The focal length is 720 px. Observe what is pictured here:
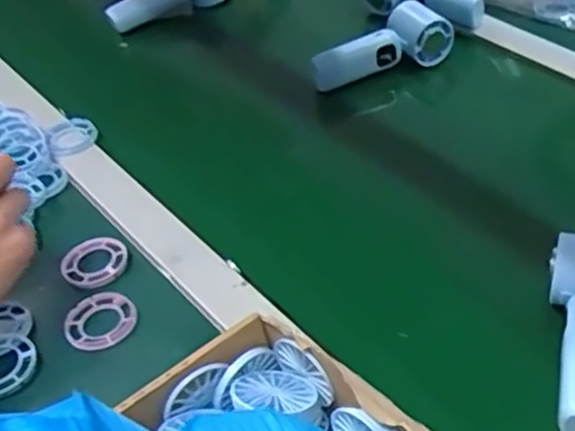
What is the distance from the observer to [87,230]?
641mm

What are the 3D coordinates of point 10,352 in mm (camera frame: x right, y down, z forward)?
(-193, 99, 548)

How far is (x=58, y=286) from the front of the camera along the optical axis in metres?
0.60

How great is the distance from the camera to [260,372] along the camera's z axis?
445 millimetres

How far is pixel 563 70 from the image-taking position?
718 mm

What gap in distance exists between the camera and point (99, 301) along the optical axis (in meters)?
0.58

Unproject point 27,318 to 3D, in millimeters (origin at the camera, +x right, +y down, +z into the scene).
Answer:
(-192, 79, 579)

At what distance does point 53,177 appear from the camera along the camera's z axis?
0.70 metres

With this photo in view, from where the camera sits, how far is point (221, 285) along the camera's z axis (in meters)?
0.59

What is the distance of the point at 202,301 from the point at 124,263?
7.1cm

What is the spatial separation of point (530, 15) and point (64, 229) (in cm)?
56.2

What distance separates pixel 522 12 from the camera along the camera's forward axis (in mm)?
837

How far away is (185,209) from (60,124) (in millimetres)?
142

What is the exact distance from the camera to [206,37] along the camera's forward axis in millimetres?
975

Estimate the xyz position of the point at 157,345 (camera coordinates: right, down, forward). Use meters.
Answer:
(-0.093, 0.097, 0.550)
